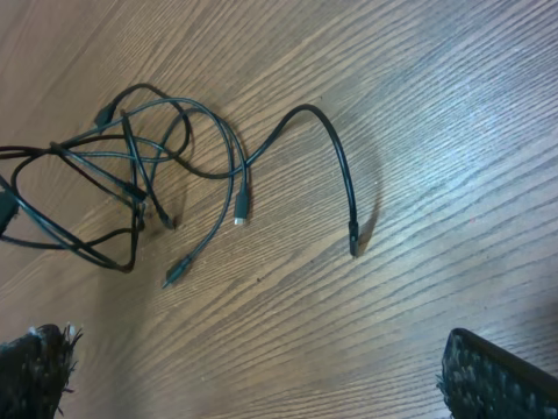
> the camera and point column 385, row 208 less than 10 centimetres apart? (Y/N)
N
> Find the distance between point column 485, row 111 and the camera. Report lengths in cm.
26.5 centimetres
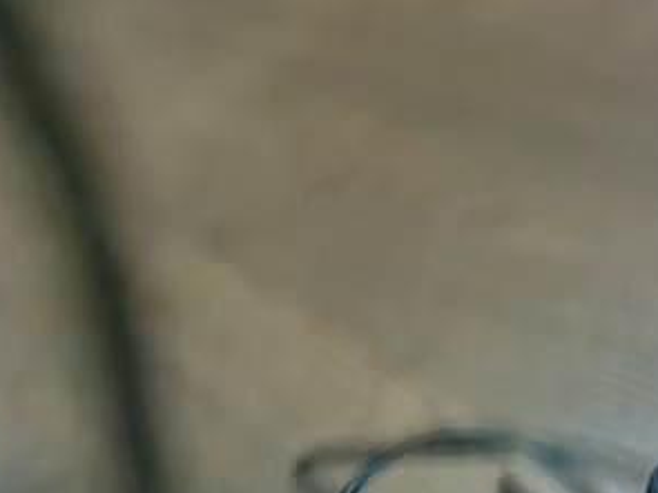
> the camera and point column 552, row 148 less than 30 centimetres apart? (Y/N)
N
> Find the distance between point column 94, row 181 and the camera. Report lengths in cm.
60.0 centimetres
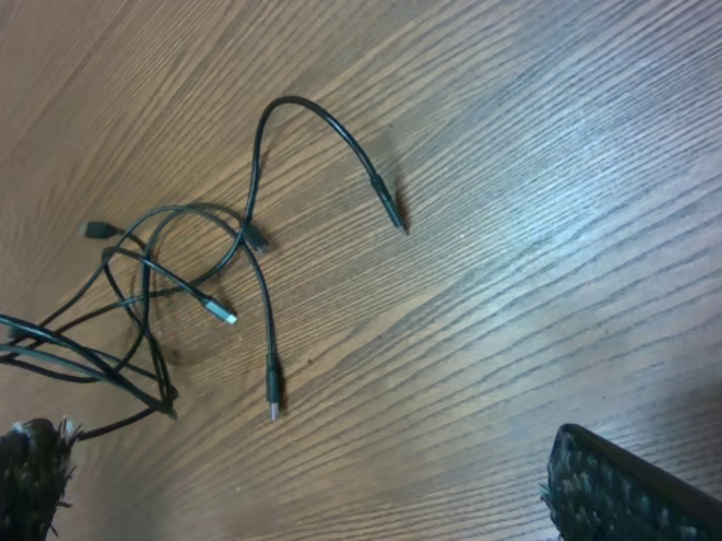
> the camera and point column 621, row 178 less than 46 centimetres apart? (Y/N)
Y
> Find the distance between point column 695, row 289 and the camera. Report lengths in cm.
25.5 centimetres
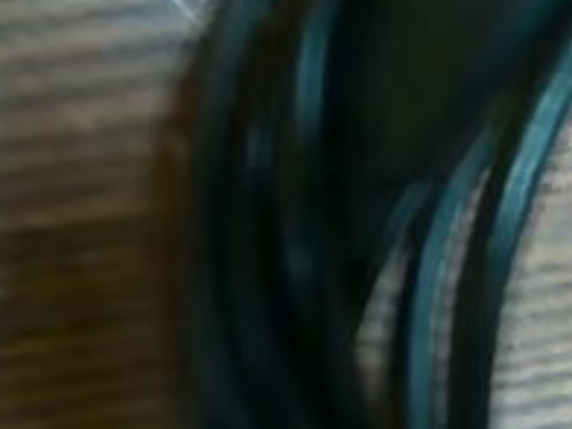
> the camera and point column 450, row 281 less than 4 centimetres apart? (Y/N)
N
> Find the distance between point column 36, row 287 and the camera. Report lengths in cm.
10.3 centimetres
